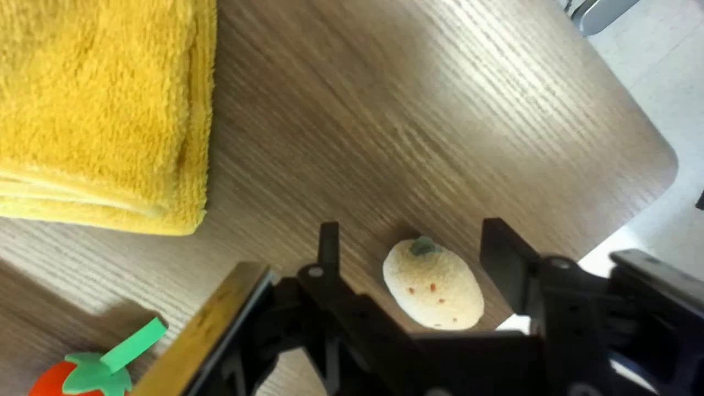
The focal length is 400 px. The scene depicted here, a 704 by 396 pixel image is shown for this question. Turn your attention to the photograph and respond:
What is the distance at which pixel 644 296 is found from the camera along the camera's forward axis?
106 millimetres

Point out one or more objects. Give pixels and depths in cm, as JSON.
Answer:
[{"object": "cream-coloured potato", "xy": [435, 285], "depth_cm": 19.8}, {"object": "folded yellow towel", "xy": [99, 110], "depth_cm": 16.9}, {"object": "rose", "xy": [94, 373], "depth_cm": 20.8}]

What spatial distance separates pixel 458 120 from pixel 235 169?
0.371 ft

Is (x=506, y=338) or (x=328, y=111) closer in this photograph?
(x=506, y=338)

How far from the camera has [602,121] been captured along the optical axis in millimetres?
207

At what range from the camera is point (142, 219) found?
7.48 inches

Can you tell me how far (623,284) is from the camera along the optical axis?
11.3cm

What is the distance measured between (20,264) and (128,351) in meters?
0.07

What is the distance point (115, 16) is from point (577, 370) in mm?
193

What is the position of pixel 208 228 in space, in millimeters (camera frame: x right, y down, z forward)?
(-75, 15, 211)

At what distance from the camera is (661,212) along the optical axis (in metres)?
1.04

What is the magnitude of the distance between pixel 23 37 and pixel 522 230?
0.816 ft

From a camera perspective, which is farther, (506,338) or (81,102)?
(81,102)

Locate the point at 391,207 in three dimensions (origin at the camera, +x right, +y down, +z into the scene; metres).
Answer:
(0.021, 0.004, 0.213)

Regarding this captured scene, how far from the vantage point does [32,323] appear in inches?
8.83

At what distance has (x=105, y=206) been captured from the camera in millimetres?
190

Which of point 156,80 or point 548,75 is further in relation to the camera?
point 548,75

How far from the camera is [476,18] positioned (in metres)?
0.18
